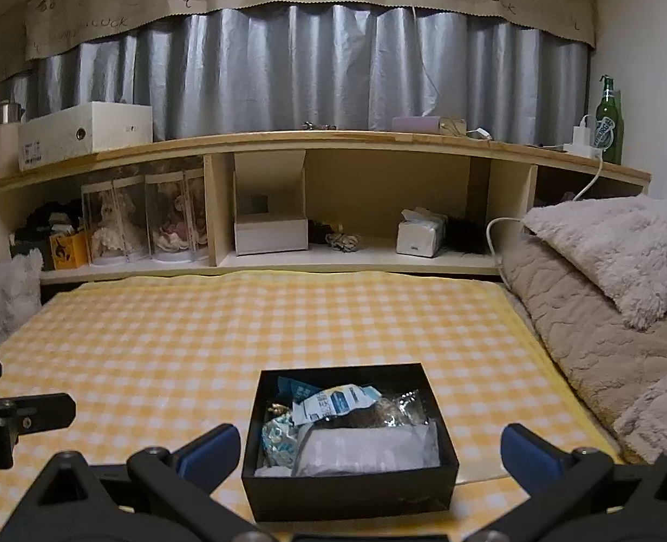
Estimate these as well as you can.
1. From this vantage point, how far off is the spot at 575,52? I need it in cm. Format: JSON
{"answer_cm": 96.3}
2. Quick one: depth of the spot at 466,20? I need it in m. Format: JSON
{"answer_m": 0.970}
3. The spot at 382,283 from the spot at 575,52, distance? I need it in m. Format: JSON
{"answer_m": 0.986}
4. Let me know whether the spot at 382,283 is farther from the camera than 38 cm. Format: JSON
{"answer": true}
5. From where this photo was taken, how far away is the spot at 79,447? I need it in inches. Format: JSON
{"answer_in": 16.0}
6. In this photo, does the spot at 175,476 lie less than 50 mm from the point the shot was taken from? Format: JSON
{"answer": false}
